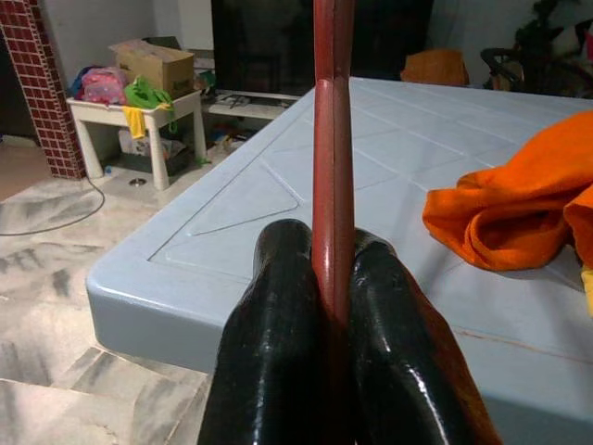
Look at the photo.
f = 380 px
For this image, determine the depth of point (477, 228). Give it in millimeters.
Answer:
231 mm
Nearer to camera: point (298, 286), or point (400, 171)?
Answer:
point (298, 286)
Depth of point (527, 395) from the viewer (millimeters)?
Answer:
155 mm
